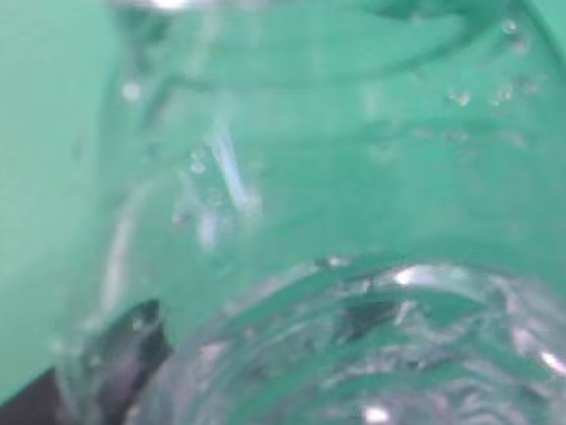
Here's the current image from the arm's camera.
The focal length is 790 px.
Give the depth of the spot at 278,201 relative to the camera.
[a] 28.6 cm
[b] 13.2 cm
a
I want to know how far the spot at 68,127 is from the camera.
[a] 19.8 cm
[b] 35.6 cm
b
What's the distance from my viewpoint to the spot at 346,114?
[a] 64.6 cm
[b] 16.3 cm
[c] 32.4 cm
[d] 128.8 cm
c
What's the z-distance of the spot at 281,214 from the camera?
[a] 28.0 cm
[b] 56.8 cm
[c] 13.8 cm
[d] 115.4 cm
a
I want the one farther from the camera, the spot at 164,232 or the spot at 244,34.
[a] the spot at 164,232
[b] the spot at 244,34
b
How far is it from the spot at 64,88 over to the spot at 281,214?
[a] 15.9 cm
[b] 9.3 cm
[c] 5.5 cm
a
the depth at the spot at 64,88?
[a] 38.6 cm
[b] 14.0 cm
[c] 19.6 cm
[d] 27.5 cm
a
Find the distance between the spot at 346,114 and the spot at 164,232.
[a] 13.9 cm
[b] 9.0 cm
b
